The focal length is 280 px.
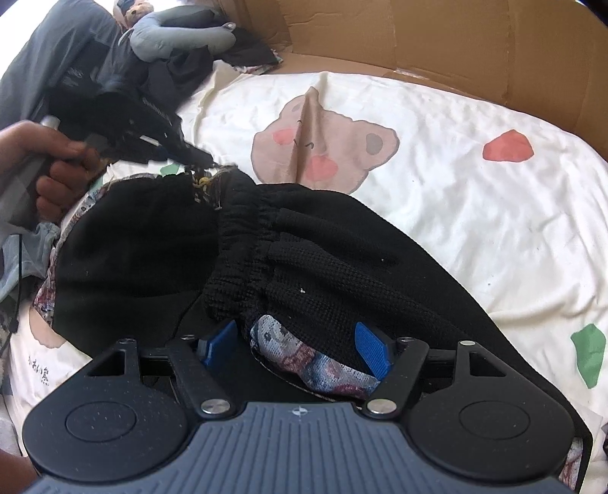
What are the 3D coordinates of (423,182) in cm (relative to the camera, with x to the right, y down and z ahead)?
(11.3, -7.1, 24.4)

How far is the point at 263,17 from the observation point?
18.56 inches

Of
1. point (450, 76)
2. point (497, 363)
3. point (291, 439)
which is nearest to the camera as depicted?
point (291, 439)

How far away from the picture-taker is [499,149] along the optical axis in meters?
0.233

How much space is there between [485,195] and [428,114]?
5.15 inches

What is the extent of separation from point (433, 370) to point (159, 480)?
0.081 m

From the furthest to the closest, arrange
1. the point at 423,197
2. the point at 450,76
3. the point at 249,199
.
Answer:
the point at 450,76, the point at 423,197, the point at 249,199

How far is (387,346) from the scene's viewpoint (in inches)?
3.59

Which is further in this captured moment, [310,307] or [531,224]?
[531,224]

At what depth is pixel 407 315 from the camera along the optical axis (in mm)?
131

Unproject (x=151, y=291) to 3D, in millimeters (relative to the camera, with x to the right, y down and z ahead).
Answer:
(-110, 24, 183)

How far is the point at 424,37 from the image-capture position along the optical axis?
1.012 feet

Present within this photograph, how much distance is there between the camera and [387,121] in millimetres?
293

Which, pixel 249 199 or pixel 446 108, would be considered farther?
pixel 446 108

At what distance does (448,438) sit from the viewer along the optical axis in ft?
0.140

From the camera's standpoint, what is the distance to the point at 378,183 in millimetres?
257

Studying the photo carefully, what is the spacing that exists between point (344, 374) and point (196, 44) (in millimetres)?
742

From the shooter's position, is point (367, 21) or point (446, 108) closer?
point (446, 108)

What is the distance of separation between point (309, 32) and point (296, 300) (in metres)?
0.574

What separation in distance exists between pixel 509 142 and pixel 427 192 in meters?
0.133

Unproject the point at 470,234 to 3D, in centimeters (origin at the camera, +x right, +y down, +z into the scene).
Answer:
(13.9, -2.0, 20.6)

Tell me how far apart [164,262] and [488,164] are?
30.7 cm

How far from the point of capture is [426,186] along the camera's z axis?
24.1 centimetres
